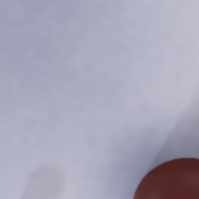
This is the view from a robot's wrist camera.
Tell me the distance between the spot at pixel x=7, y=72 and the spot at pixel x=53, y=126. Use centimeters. They're about 4.0 cm apart.
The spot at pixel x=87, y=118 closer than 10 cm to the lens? no
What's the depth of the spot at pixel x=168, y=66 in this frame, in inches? About 7.5 in.
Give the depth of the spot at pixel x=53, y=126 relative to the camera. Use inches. Close to 8.0 in.
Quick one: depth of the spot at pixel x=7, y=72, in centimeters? Looks like 19.9 cm.
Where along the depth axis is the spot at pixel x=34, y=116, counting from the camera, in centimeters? 20.2 cm or so.
